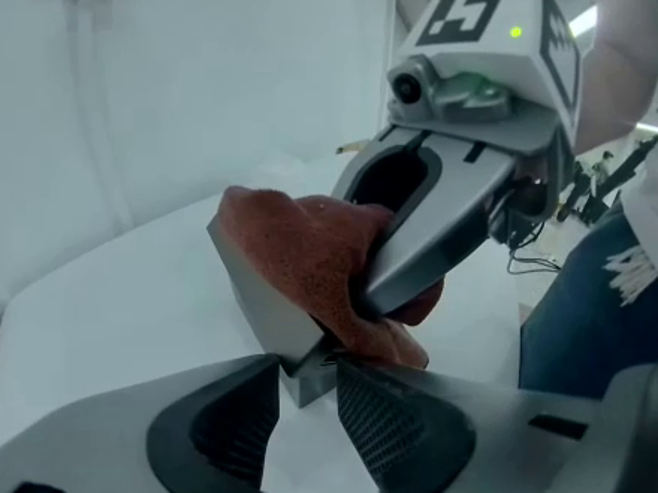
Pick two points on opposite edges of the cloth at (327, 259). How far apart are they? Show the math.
Real size: about 5.2 cm
Edges: (315, 320), (340, 200)
Size in the image = sqrt((340 - 315)^2 + (320 - 200)^2) = 123 px
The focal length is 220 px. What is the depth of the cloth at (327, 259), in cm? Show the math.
Depth = focal length * real size / size in the image = 220 * 5.2 / 123 = 9.3 cm
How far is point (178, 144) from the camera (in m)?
0.429
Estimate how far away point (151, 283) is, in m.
0.273
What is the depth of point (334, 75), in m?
0.770
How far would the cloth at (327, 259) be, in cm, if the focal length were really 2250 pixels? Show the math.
Depth = focal length * real size / size in the image = 2250 * 5.2 / 123 = 95.1 cm
